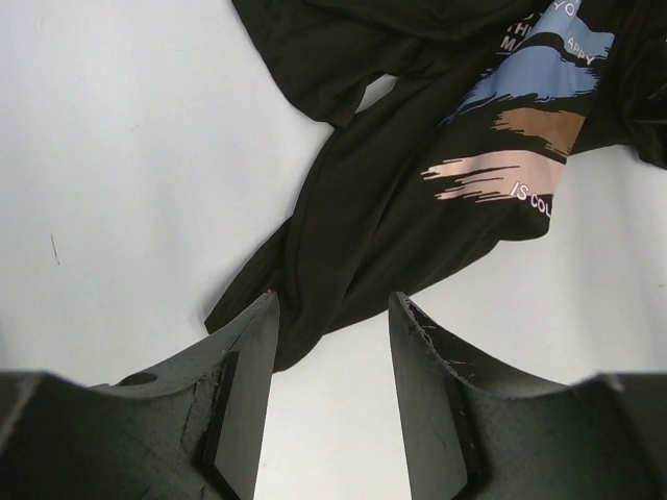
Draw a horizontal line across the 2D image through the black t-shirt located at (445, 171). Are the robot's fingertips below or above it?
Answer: The robot's fingertips appear below the black t-shirt located at (445, 171) in the 2D image.
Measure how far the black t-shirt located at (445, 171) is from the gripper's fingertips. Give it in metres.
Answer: Looks like 0.23 metres.
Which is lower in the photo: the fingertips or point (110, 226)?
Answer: The fingertips are lower in the photo.
